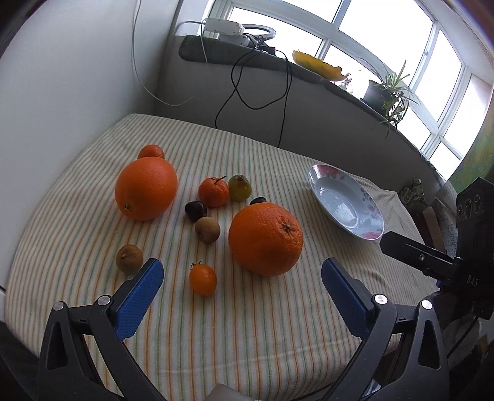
[request] If I stand where the camera is, which way do I move my hand to go from the big round orange fruit near (x=265, y=236) to the brown round fruit near (x=129, y=259), left or right?
[reply] Left
[request] Would you advise leaving a bigger empty area for the big round orange fruit near (x=265, y=236) than for the brown round fruit near (x=129, y=259) on a desk?
[reply] Yes
[request] Seen from the camera, does reaching the big round orange fruit near (x=265, y=236) from its right put the hand between the brown round fruit near (x=129, y=259) and the big round orange fruit near (x=265, y=236)?
[reply] No
